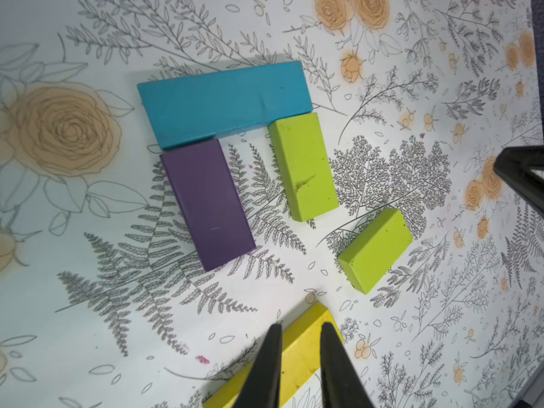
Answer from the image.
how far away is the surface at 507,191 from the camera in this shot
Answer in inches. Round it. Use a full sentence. The distance from the camera to the surface at 507,191 is 10 in.
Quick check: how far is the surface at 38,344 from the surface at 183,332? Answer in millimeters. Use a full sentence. The segment joining the surface at 38,344 and the surface at 183,332 has a length of 59 mm.
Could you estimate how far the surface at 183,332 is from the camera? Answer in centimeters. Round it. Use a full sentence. The camera sees the surface at 183,332 at a depth of 14 cm.
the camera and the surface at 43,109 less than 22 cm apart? yes
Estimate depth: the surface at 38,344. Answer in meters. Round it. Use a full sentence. Looking through the camera, the surface at 38,344 is about 0.12 m away.
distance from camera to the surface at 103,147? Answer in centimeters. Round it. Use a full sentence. The distance between the lens and the surface at 103,147 is 12 cm.
